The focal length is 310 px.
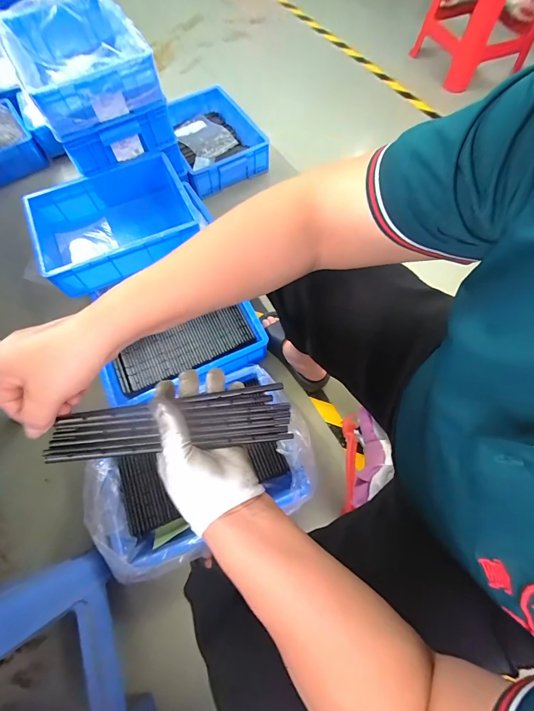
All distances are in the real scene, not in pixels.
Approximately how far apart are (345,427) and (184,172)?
967 mm

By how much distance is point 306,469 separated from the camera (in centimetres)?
65.5

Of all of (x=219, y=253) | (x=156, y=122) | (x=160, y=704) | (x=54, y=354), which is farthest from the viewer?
(x=156, y=122)

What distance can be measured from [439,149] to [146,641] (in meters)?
0.941

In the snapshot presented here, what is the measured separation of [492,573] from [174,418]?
0.810 ft

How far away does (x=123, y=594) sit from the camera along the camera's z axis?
68.8cm

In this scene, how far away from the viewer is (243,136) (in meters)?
1.298

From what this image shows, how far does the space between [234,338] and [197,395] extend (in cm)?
53.8

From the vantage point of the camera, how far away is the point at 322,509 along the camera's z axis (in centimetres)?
72.4

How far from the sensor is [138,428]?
0.302 m

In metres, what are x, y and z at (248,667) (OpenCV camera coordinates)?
(-0.017, 0.286, 0.289)

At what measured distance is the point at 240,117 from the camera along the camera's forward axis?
1.272 m

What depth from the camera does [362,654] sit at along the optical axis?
218mm

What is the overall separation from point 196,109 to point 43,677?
182.9 cm

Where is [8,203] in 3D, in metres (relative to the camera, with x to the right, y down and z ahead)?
(-1.053, -0.620, 1.283)

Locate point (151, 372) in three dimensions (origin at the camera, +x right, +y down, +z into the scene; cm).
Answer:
(-30.6, 4.6, 83.1)

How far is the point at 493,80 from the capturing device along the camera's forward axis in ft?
4.129

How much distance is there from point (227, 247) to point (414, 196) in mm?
149

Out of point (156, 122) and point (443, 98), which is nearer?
point (156, 122)

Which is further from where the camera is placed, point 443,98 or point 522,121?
point 443,98

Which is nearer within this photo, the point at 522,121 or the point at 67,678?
the point at 522,121

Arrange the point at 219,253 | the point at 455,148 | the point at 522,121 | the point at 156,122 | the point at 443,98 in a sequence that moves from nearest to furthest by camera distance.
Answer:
1. the point at 522,121
2. the point at 455,148
3. the point at 219,253
4. the point at 156,122
5. the point at 443,98

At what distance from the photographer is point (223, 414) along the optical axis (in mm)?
324
